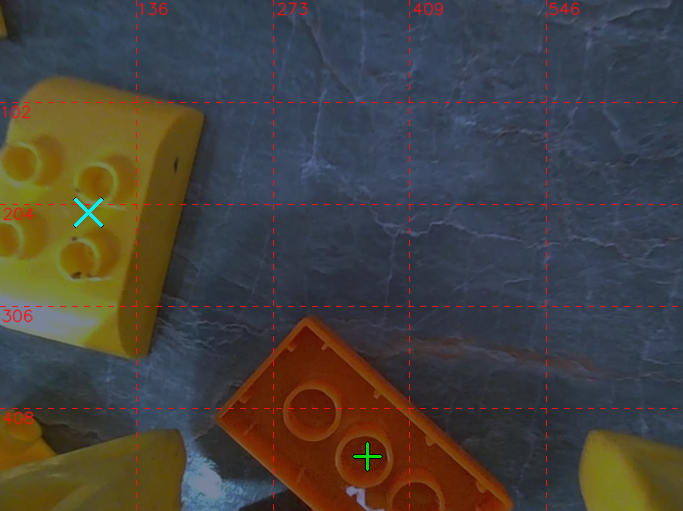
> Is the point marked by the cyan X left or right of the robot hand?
left
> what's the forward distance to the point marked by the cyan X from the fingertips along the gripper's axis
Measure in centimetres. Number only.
2.4
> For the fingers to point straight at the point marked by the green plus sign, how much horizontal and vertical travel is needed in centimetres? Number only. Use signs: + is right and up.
[-0.4, -1.1]
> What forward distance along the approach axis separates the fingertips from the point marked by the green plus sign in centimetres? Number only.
1.0
